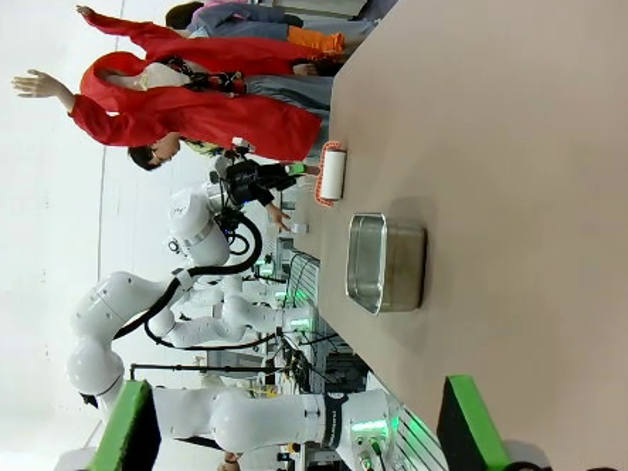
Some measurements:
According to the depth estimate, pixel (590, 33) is 0.32 meters from the camera.
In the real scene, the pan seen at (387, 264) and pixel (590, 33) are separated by 0.35 meters, point to point.
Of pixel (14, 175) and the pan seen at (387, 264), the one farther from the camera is pixel (14, 175).
